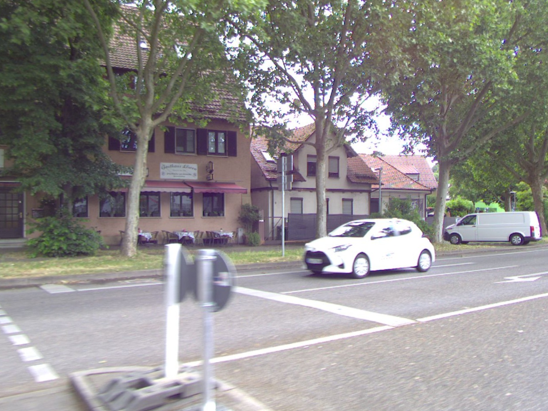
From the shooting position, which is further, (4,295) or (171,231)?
(171,231)

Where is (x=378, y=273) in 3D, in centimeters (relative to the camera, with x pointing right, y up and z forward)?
(267, -169, 1125)

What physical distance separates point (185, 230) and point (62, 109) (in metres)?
7.56

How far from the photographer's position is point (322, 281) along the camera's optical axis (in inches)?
394

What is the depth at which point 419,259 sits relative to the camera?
487 inches

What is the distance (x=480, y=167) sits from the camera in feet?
134

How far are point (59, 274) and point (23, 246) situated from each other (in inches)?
375

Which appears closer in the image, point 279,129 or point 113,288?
point 113,288

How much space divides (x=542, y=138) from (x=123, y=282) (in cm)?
3195

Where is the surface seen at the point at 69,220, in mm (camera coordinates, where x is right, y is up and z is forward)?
(-7961, -542, 16408)

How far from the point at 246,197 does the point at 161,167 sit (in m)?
4.96

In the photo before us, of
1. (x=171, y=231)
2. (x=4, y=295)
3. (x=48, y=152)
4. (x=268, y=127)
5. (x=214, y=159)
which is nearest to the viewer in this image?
(x=4, y=295)

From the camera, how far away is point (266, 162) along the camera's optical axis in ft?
85.1

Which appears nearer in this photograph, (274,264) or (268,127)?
(274,264)

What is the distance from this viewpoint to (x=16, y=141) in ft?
46.3

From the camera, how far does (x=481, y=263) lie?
14.1 m

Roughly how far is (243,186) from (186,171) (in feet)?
10.8

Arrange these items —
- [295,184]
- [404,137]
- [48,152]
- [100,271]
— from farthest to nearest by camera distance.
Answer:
[404,137]
[295,184]
[48,152]
[100,271]

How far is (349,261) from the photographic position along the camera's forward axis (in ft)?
36.8

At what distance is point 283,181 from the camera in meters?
15.7

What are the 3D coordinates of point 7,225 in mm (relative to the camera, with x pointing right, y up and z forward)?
(-12416, -865, 19517)

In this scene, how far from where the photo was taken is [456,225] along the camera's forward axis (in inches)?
1100

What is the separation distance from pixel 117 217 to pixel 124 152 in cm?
315
